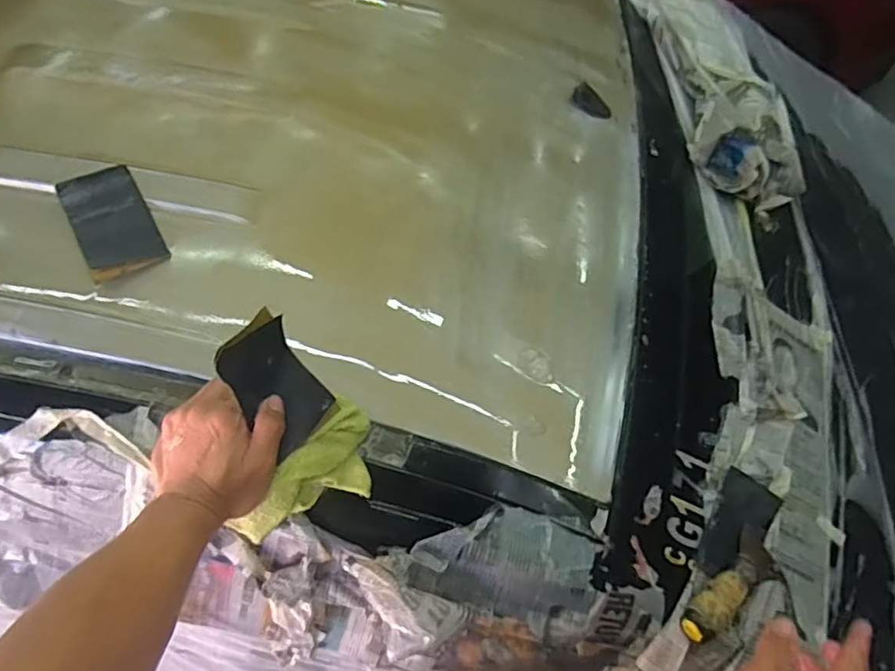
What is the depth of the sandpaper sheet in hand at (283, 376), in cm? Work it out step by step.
Edges: (236, 334), (306, 441)
Real size ≈ 10.2 cm
Size in pixels = √((306 − 236)² + (441 − 334)²) = 128 px
Focal length ≈ 600 px
Depth = focal length × real size / size in pixels = 600 × 10.2 / 128 = 47.8 cm
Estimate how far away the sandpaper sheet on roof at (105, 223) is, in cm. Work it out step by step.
Edges: (89, 173), (133, 273)
Real size ≈ 10.6 cm
Size in pixels = √((133 − 89)² + (273 − 173)²) = 109 px
Depth = focal length × real size / size in pixels = 600 × 10.6 / 109 = 58.3 cm
